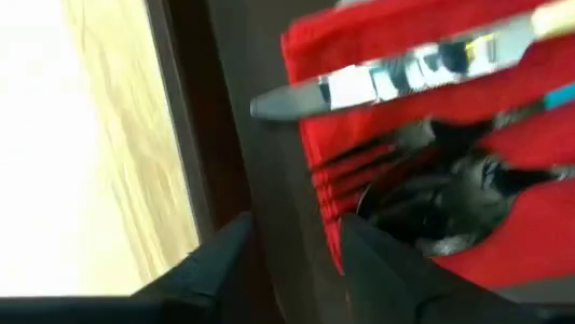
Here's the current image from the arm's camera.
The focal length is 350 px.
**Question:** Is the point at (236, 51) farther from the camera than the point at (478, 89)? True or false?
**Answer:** true

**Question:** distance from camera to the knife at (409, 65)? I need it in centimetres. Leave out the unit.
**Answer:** 13.4

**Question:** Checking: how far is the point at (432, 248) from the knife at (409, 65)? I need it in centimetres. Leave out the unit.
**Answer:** 6.9

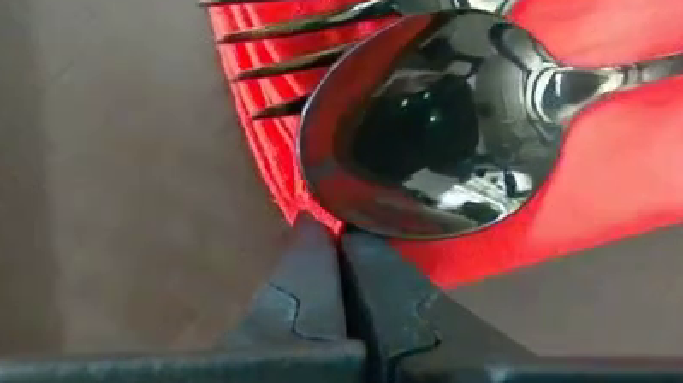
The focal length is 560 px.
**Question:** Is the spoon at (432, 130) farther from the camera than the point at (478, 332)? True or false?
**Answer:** true

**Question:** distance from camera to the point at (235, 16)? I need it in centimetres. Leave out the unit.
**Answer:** 10.8

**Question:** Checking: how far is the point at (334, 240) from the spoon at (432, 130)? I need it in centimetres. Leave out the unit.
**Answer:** 2.9

